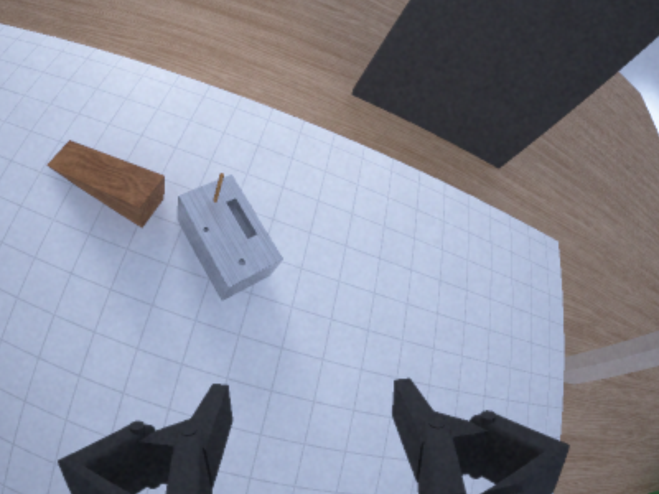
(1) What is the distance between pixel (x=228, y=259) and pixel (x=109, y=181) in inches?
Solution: 6
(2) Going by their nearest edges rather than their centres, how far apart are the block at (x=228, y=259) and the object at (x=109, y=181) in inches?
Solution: 1
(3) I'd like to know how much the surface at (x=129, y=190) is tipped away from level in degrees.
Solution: 19
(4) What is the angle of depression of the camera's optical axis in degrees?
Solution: 59
